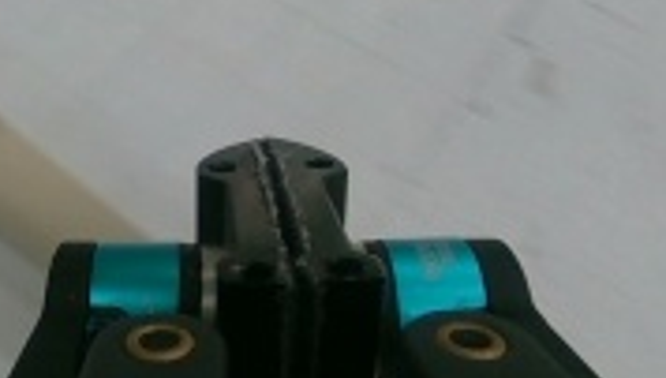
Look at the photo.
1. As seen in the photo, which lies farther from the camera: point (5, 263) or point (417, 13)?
point (417, 13)
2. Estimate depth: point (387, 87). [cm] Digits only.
16.6
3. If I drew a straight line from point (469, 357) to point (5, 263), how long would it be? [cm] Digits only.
8.8
